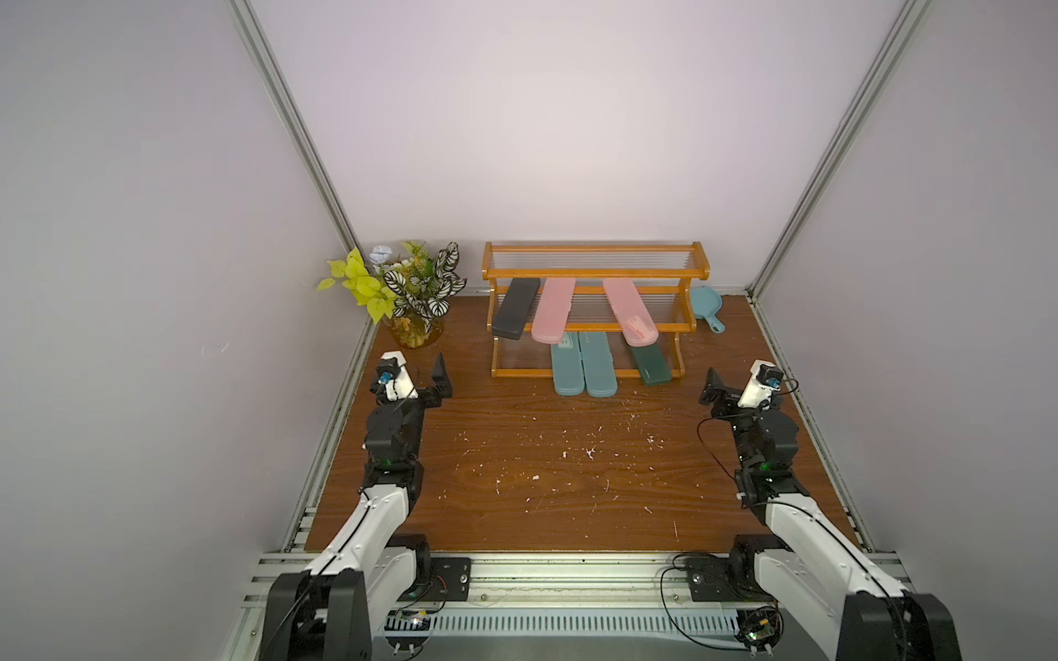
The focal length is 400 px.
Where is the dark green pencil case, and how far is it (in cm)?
(654, 369), 100.6 cm
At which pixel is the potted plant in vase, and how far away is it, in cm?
(408, 293), 87.9 cm
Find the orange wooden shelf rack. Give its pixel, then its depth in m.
(627, 307), 0.960 m
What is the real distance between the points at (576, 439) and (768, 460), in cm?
41.5
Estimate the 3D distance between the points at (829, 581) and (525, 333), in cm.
66.0
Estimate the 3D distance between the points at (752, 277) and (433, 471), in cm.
106.0
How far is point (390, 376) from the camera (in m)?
0.67
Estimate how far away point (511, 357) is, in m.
1.24
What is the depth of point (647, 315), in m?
0.94
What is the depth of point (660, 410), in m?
0.97
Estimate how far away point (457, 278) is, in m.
0.97
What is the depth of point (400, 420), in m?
0.62
